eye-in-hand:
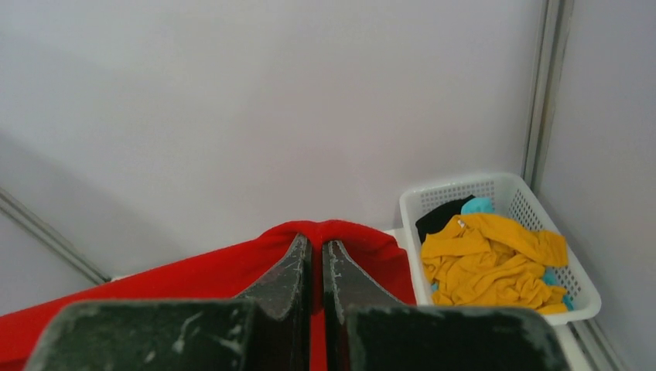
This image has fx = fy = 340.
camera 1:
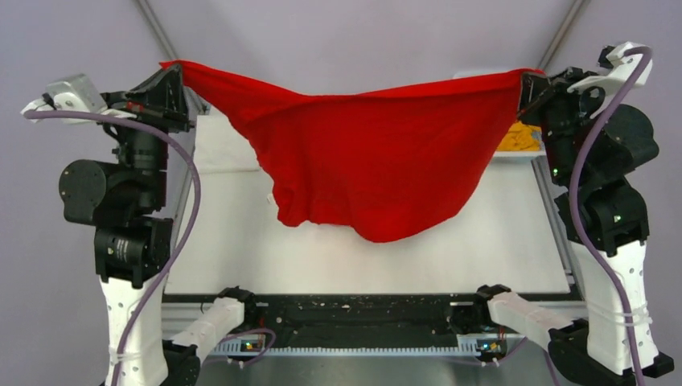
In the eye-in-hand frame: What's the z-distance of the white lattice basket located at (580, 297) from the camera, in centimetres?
Roughly 52.4 centimetres.
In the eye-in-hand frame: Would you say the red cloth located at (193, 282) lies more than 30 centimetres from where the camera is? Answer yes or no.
No.
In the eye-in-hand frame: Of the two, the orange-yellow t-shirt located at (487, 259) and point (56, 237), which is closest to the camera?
The orange-yellow t-shirt located at (487, 259).
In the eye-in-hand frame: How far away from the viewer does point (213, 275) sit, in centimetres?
Roughly 17.7 centimetres.
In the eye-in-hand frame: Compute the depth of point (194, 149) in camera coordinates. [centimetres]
Roughly 70.9 centimetres.
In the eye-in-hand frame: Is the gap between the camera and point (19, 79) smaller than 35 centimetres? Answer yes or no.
No.
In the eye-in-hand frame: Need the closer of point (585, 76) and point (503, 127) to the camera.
Point (585, 76).
